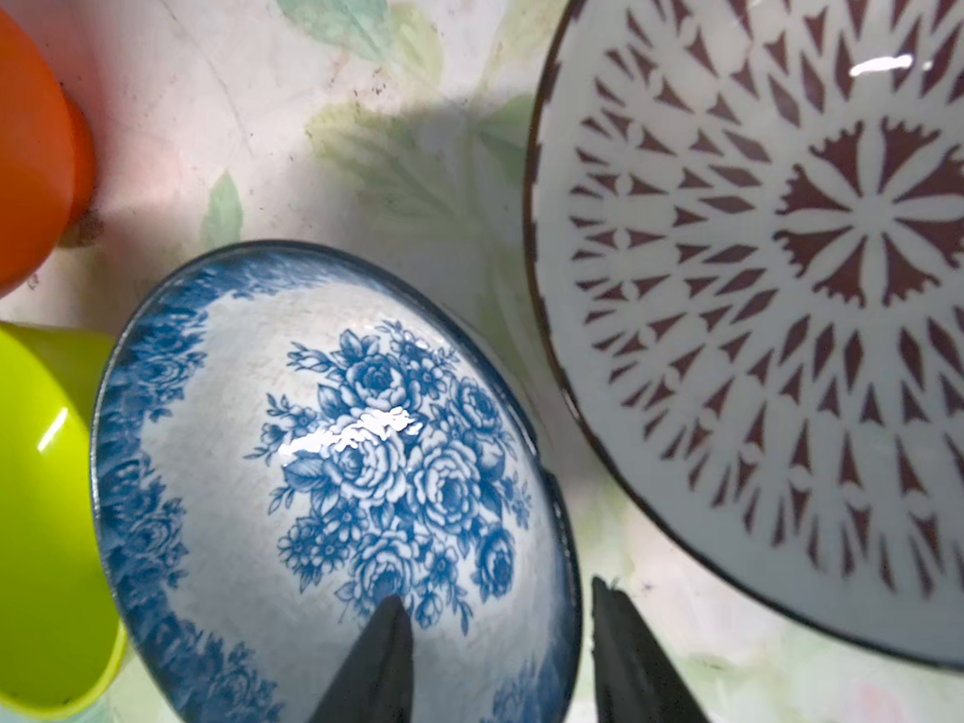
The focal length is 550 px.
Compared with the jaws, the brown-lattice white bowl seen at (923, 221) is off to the right.
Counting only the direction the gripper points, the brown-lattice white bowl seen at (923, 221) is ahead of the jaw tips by 0.04 meters.
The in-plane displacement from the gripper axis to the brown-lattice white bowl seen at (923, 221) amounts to 0.08 meters right and 0.05 meters up.
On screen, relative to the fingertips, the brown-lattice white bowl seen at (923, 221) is higher.
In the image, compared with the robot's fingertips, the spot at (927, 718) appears lower.
